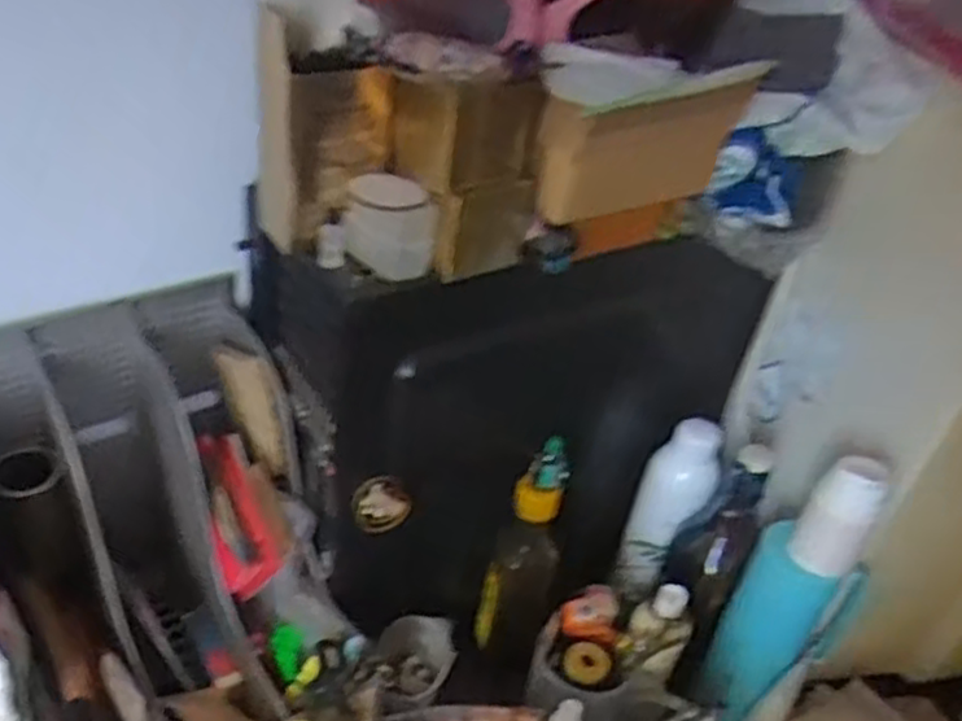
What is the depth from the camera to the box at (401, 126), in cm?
54.9
